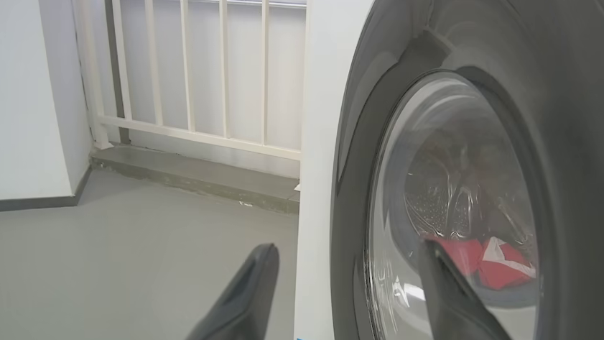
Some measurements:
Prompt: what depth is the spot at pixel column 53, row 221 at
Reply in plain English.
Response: About 1.40 m.

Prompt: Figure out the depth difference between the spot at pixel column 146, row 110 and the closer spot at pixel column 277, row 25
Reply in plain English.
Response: It's 0.36 m farther away.

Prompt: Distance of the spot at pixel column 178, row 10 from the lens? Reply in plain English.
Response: About 1.56 m from the camera.

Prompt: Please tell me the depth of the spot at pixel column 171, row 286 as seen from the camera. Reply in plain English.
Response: About 1.01 m.

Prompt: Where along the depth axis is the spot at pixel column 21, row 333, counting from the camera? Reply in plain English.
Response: Looks like 0.83 m.

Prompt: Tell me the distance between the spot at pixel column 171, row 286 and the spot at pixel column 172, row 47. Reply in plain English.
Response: It's about 1.04 m.

